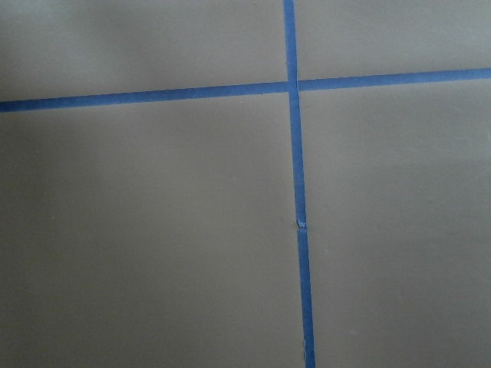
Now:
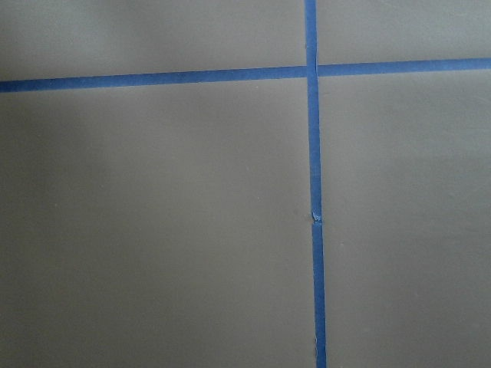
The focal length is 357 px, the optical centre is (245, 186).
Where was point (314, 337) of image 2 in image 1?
[303, 340]
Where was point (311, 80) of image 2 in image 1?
[293, 94]
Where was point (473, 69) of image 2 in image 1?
[446, 80]
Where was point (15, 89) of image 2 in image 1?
[15, 109]
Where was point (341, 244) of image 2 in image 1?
[326, 249]
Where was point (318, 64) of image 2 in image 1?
[299, 79]
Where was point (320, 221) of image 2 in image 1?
[305, 227]
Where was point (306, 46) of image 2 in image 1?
[287, 63]
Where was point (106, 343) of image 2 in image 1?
[102, 349]
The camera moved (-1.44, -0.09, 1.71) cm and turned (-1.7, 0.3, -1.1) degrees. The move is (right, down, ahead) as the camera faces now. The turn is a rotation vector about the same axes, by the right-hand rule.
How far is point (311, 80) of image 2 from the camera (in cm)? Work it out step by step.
Same point in image 1: (293, 94)
Lens distortion: small
Corrected for the turn = (293, 94) rotated by (1.7, -0.3, 1.1) degrees = (293, 84)
Disparity in x = 293 − 311 = -18 px
Pixels from centre = 293 − 245 = 48 px
Depth = (focal length × move right − pixels from centre × move ahead) ÷ disparity = (357 × (-1.44) − 48 × 1.71) ÷ (-18) = (-514.08 − 82.08) ÷ (-18) = -596.16 ÷ (-18) = 33.1 cm
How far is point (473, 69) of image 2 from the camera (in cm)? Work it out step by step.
Same point in image 1: (446, 80)
Lens distortion: small
Corrected for the turn = (446, 80) rotated by (1.7, -0.3, 1.1) degrees = (447, 73)
Disparity in x = 447 − 473 = -26 px
Pixels from centre = 447 − 245 = 202 px
Depth = (focal length × move right − pixels from centre × move ahead) ÷ disparity = (357 × (-1.44) − 202 × 1.71) ÷ (-26) = (-514.08 − 345.42) ÷ (-26) = -859.5 ÷ (-26) = 33.1 cm
